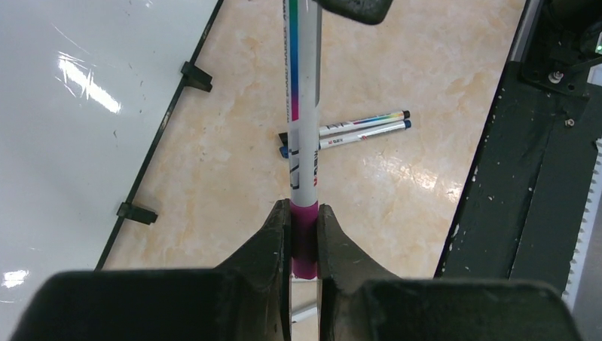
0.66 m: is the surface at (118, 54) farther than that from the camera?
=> no
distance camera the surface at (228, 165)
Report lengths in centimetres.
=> 34.2 cm
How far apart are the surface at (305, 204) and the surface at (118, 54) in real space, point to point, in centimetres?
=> 26.8 cm
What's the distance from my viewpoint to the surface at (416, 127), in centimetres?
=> 35.2 cm
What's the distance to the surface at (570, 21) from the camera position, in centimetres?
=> 34.6 cm
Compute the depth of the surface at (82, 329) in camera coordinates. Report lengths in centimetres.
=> 3.0 cm
